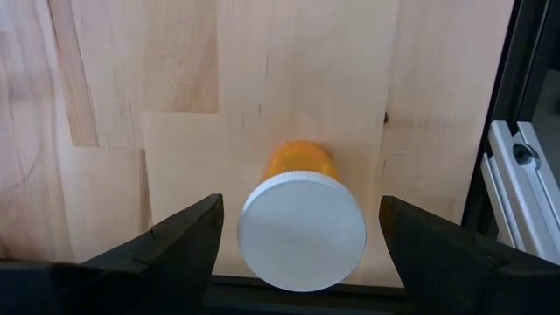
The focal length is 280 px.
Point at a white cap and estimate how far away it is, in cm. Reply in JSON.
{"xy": [302, 226], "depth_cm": 9.0}
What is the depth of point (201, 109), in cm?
15.0
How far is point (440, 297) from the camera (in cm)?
7.3
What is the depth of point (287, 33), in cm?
13.7
